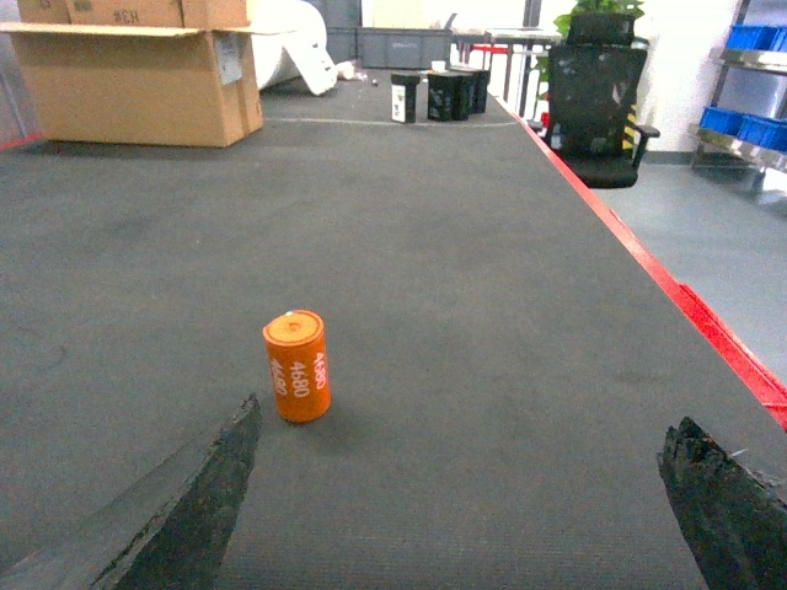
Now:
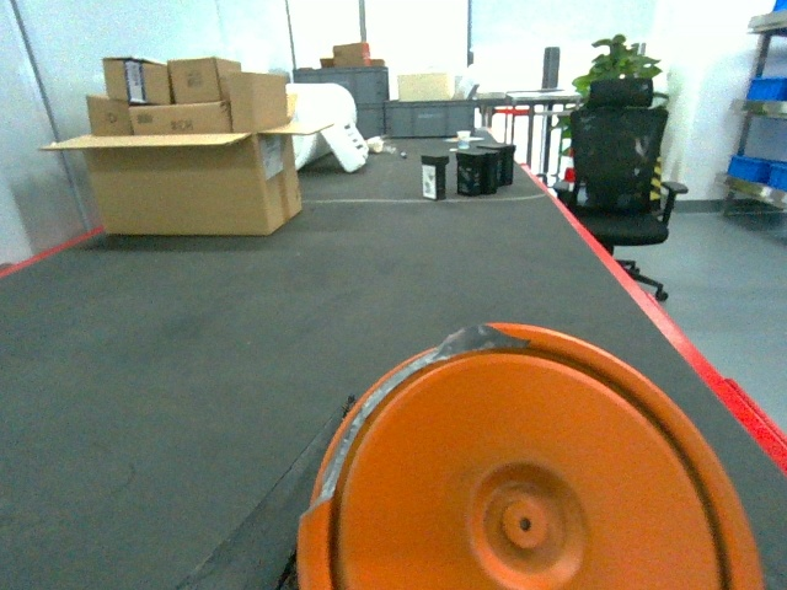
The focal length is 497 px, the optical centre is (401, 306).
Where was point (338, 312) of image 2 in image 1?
[295, 217]
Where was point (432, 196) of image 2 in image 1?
[401, 119]
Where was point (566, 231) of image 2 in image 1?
[535, 155]
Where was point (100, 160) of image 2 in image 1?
[32, 49]
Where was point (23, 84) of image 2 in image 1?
out of view
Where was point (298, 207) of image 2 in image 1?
[259, 122]
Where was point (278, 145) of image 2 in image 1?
[236, 49]
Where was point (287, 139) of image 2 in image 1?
[245, 42]
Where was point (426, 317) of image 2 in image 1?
[386, 224]
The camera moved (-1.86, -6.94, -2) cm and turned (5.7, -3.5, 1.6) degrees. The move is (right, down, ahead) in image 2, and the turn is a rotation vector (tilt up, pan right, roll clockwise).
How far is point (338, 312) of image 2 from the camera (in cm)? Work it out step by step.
Same point in image 1: (295, 217)
Lens distortion: small
Corrected for the turn = (295, 217) rotated by (-5.7, 3.5, -1.6) degrees = (326, 270)
Parallax in y = 270 − 312 = -42 px
Pixels from centre = 270 − 306 = -36 px
Depth = (focal length × move down − pixels from centre × move ahead) / parallax = (497 × (-6.94) − (-36) × (-2)) / (-42) = (-3449.18 − 72) / (-42) = -3521.18 / (-42) = 83.8 cm
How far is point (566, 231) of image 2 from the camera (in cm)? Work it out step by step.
Same point in image 1: (535, 155)
Lens distortion: small
Corrected for the turn = (535, 155) rotated by (-5.7, 3.5, -1.6) degrees = (561, 201)
Parallax in y = 201 − 231 = -30 px
Pixels from centre = 201 − 306 = -105 px
Depth = (focal length × move down − pixels from centre × move ahead) / parallax = (497 × (-6.94) − (-105) × (-2)) / (-30) = (-3449.18 − 210) / (-30) = -3659.18 / (-30) = 122.0 cm
